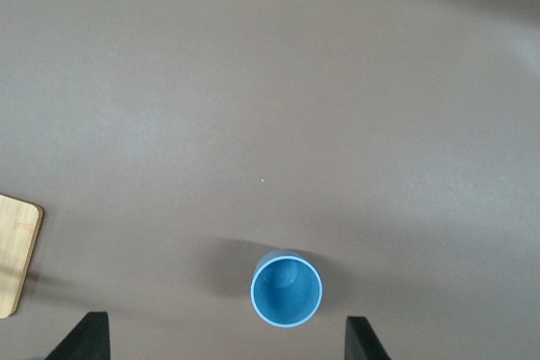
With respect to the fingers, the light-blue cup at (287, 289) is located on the right.
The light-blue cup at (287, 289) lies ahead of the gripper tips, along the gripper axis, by 35.8 centimetres.
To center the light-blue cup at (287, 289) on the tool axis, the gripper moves 5.5 centimetres right and 10.6 centimetres down.
